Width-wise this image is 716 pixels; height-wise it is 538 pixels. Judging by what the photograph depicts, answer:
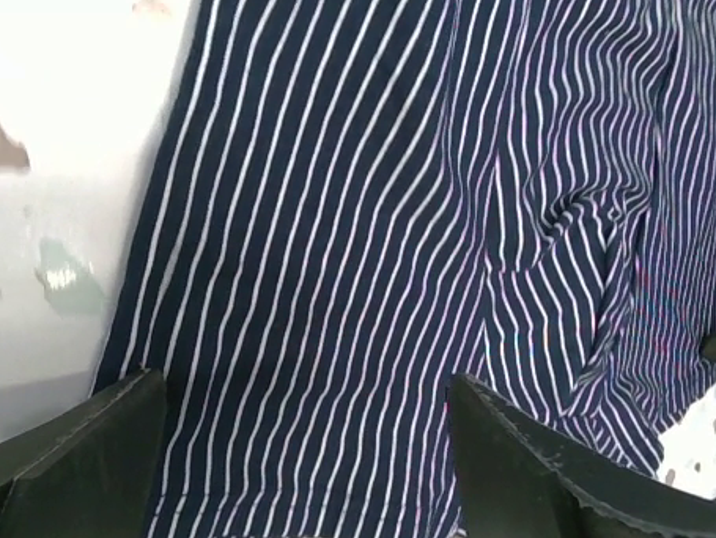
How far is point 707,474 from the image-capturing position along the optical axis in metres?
0.394

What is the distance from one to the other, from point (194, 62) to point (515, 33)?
0.109 metres

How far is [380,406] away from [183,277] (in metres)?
0.079

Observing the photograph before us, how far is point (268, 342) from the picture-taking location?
0.166 m

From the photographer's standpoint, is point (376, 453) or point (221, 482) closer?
point (221, 482)

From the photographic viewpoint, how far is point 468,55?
0.188 meters

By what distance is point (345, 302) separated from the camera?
0.179m

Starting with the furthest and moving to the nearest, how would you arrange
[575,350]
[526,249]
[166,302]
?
[575,350] > [526,249] > [166,302]

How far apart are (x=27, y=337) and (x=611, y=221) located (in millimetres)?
206

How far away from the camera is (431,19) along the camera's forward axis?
173 millimetres

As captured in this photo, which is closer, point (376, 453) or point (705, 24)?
point (376, 453)

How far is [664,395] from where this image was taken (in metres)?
0.316

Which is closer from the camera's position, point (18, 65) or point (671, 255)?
point (18, 65)

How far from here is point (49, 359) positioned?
5.24 inches

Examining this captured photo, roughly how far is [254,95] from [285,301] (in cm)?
5.4

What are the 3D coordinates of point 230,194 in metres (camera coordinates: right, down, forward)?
(-0.031, -0.018, 0.151)

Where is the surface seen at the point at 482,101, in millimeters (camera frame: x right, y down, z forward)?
(39, -53, 196)

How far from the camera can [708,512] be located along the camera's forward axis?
70 millimetres

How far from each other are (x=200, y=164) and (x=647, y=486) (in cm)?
11.2

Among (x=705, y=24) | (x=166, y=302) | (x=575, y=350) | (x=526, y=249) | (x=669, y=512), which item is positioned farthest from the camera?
(x=705, y=24)

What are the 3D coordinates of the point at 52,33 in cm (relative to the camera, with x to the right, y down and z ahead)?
(-6.1, -4.7, 12.1)

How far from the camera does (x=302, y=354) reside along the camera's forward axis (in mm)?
174

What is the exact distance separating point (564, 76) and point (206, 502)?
0.591 feet
